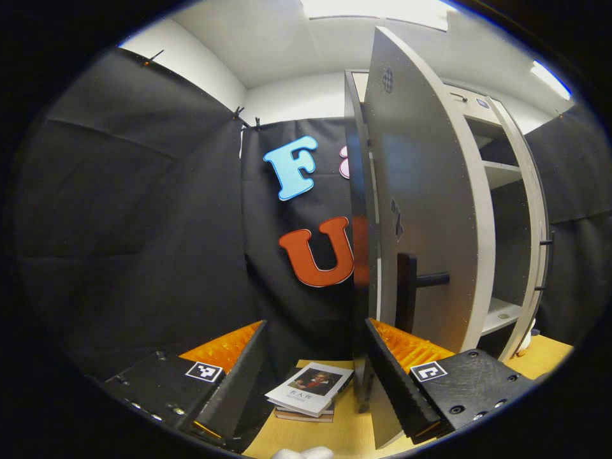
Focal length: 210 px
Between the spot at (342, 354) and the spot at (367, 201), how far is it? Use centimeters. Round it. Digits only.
97
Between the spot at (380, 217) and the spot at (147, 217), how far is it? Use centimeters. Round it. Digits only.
61
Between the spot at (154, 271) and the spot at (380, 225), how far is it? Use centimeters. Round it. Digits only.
61
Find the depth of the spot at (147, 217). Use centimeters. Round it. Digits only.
47
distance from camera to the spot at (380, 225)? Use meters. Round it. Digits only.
0.34
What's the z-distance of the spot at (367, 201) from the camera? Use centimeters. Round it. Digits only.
34
